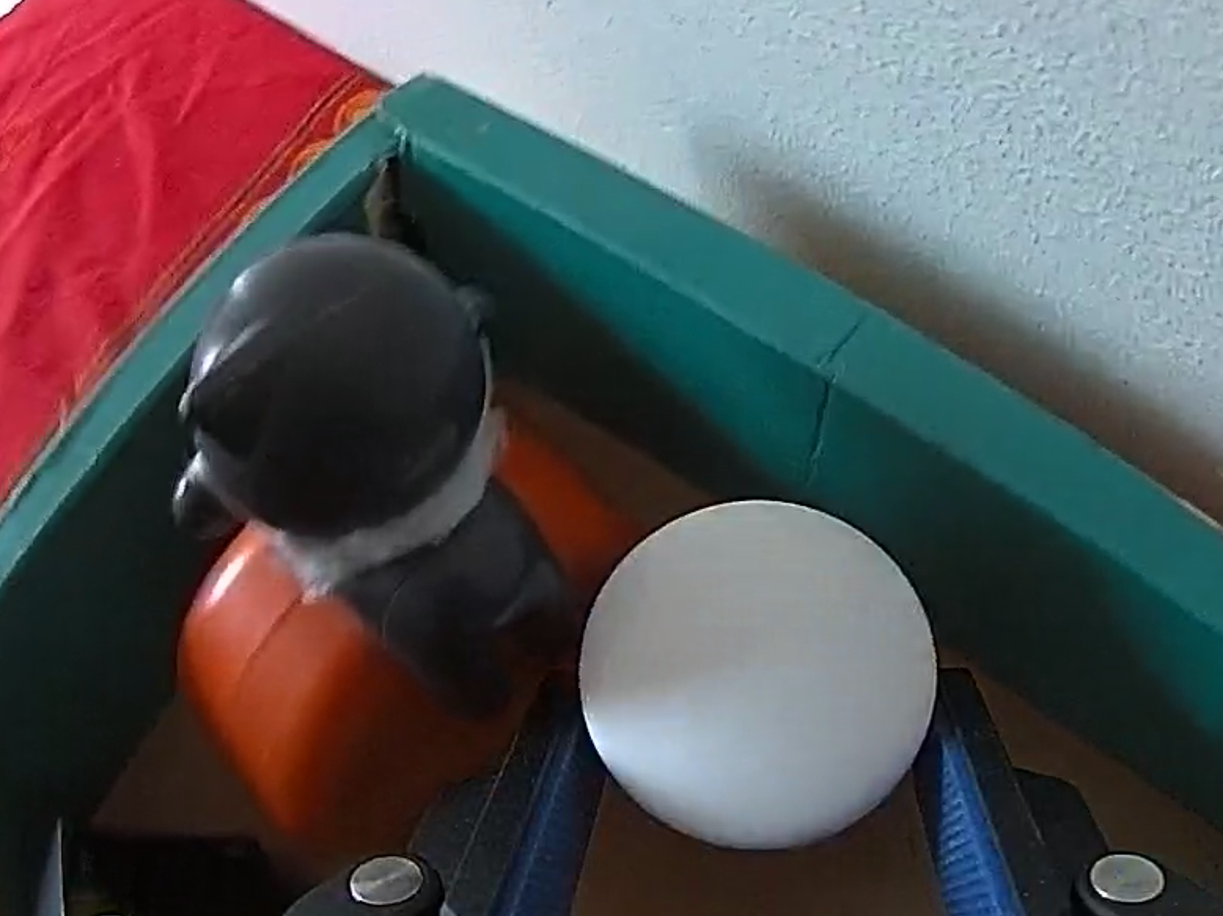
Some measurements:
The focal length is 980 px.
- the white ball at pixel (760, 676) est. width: 1.6 inches
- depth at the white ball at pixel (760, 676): 4.1 inches
